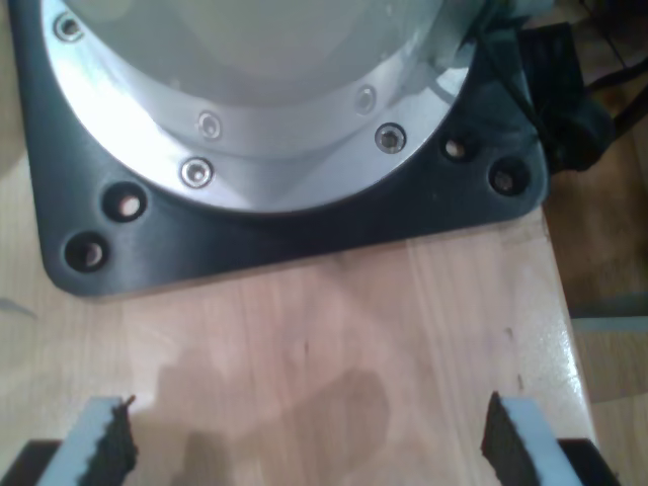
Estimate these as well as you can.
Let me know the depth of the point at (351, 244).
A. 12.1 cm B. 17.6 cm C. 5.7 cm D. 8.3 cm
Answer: B
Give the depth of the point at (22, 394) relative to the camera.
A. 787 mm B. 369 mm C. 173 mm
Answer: C
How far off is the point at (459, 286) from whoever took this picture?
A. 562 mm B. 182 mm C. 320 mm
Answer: B
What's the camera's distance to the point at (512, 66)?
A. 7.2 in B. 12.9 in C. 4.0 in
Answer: A
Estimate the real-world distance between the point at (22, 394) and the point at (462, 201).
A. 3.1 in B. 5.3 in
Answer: B
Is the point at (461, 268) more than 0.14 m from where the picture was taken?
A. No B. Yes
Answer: B
